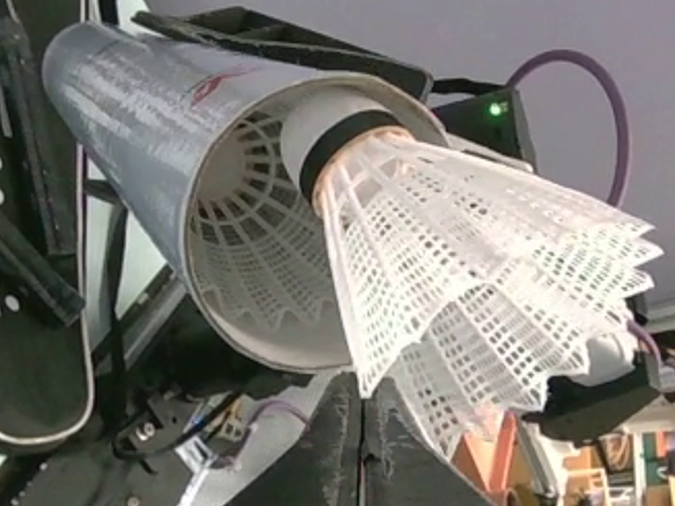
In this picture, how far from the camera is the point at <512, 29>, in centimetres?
Maybe 78.6 cm.

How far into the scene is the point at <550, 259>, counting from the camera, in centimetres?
It's about 16.4 cm away.

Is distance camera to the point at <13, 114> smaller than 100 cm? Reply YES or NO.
YES

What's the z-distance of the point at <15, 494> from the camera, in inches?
About 20.6 in from the camera.

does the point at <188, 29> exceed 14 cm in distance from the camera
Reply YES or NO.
YES

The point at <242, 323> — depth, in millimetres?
Its depth is about 197 mm.

